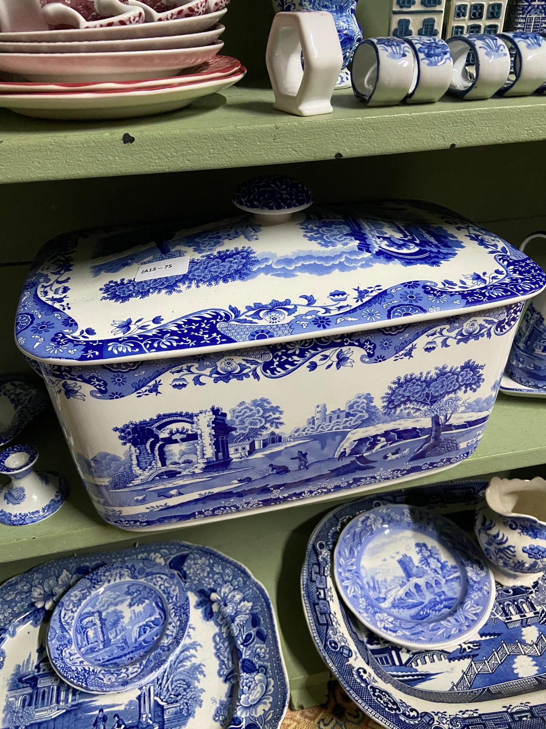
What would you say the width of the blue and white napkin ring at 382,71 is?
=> 4.8 centimeters.
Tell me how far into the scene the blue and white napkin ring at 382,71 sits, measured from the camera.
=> 49.2 centimeters.
